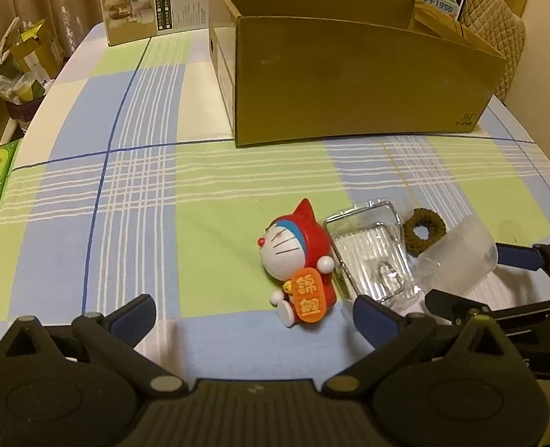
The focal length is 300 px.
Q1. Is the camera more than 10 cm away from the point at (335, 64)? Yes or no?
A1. Yes

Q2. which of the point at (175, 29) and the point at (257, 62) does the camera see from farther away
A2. From the camera's viewpoint, the farther of the point at (175, 29) and the point at (257, 62) is the point at (175, 29).

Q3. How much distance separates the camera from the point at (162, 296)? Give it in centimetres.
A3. The depth at the point at (162, 296) is 18.9 cm.

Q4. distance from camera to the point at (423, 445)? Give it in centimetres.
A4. The point at (423, 445) has a depth from the camera of 3.9 cm.

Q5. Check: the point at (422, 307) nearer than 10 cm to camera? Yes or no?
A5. No

